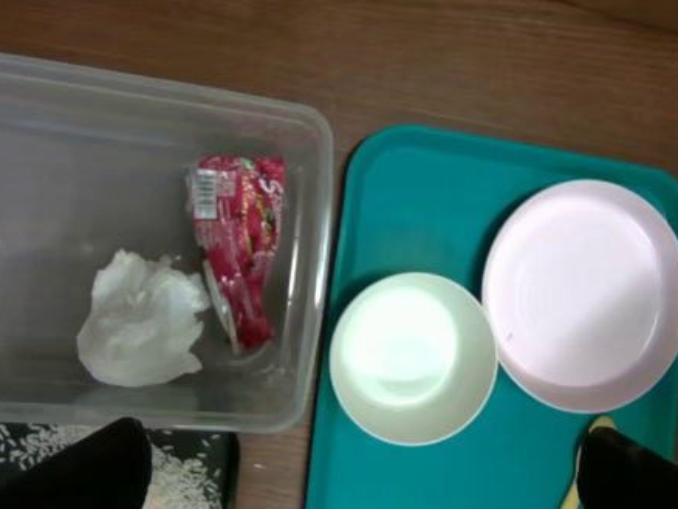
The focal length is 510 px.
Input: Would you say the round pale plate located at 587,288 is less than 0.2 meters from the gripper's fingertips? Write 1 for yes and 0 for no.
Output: 0
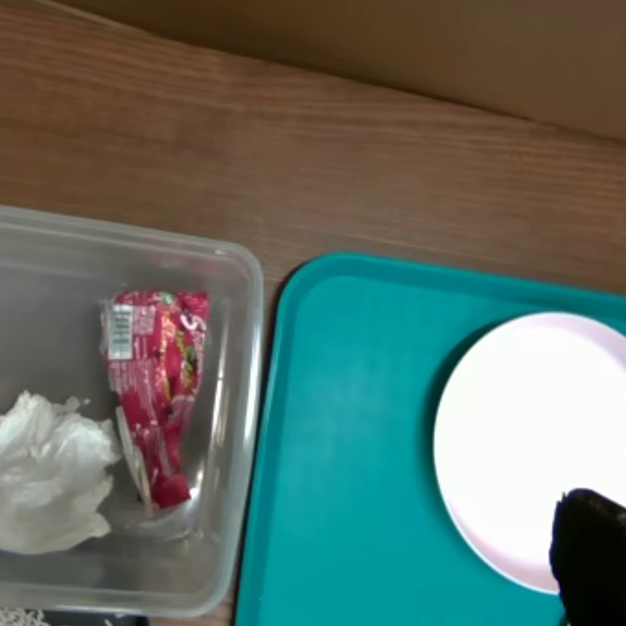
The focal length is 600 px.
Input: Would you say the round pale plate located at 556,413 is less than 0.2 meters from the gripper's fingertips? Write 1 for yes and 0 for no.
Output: 0
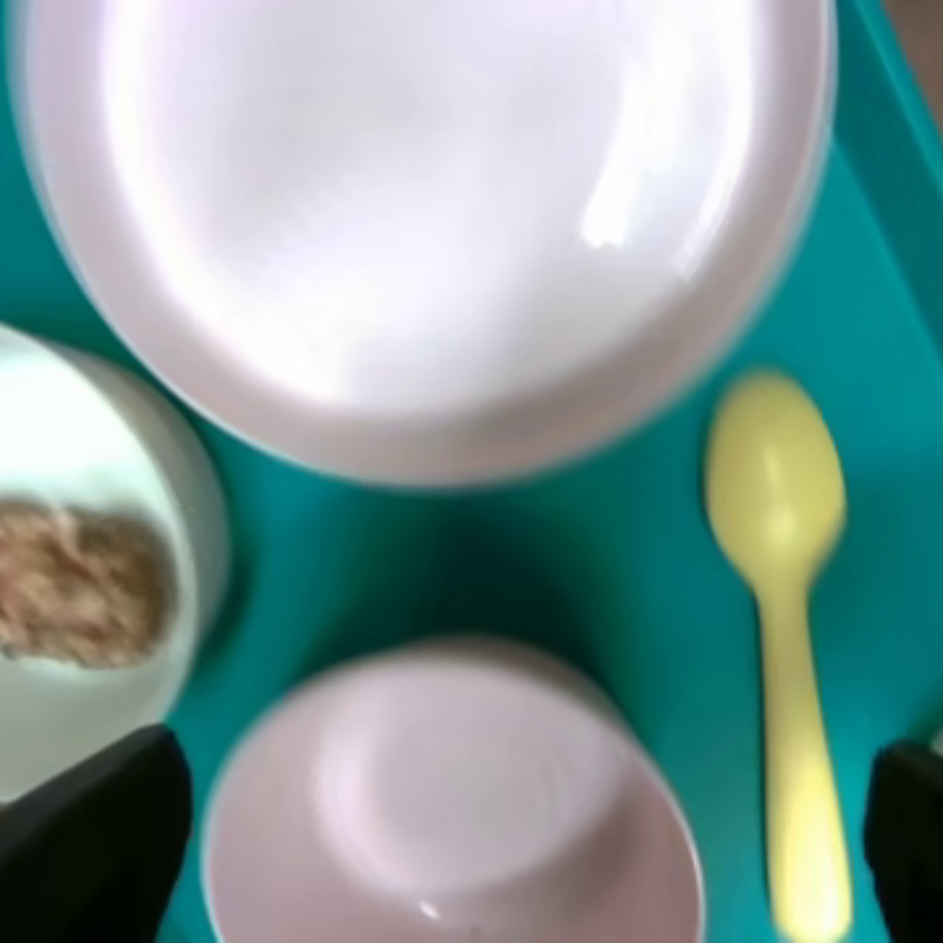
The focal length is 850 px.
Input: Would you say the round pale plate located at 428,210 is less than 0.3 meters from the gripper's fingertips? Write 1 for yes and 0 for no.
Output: 1
